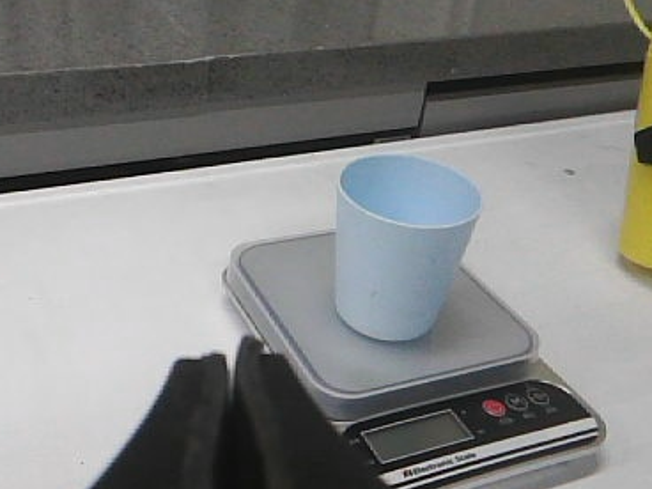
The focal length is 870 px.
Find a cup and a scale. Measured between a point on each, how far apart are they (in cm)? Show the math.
Cup: pixel (406, 208), depth ≈ 49.3 cm
Scale: pixel (461, 419), depth ≈ 45.0 cm
Difference across the image ≈ 11.1 cm
Depth difference = 49.3 - 45.0 = 4.3 cm
Distance = √(difference across the image² + depth difference²) = √(11.1² + 4.3²) = 11.9 cm
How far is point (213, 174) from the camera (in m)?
0.69
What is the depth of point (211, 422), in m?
0.10
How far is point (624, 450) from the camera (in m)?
0.47
